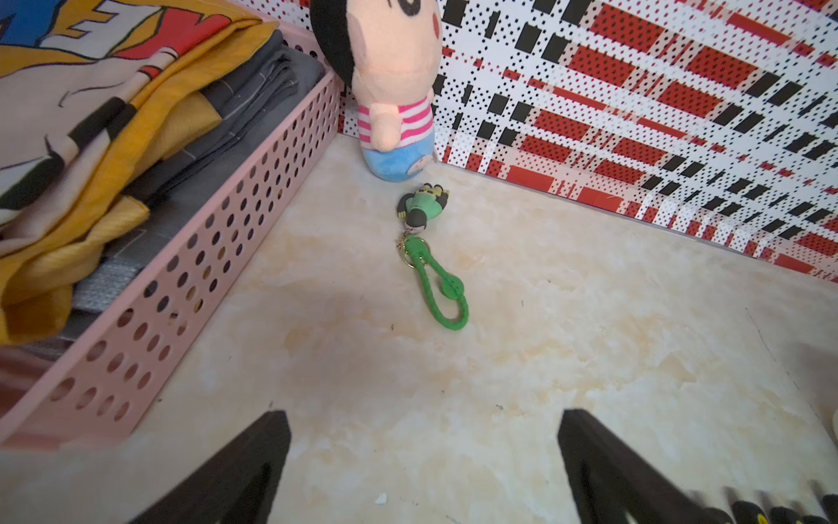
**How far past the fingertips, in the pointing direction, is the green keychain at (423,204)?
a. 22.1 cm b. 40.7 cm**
a

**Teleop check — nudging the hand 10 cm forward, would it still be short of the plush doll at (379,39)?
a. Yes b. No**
a

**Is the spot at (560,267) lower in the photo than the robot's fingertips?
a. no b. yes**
a

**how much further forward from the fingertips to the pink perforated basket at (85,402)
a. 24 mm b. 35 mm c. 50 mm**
a

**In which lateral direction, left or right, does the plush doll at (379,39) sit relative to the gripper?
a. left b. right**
a

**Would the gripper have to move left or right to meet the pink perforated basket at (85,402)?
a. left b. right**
a

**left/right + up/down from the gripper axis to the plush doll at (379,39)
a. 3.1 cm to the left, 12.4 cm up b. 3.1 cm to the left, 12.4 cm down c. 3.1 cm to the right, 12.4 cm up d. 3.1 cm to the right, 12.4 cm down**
a

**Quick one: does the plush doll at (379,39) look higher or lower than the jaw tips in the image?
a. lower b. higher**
b

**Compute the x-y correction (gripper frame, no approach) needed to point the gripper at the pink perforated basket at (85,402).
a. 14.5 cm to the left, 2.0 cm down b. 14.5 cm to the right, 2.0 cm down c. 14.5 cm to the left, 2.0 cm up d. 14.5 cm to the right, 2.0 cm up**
a

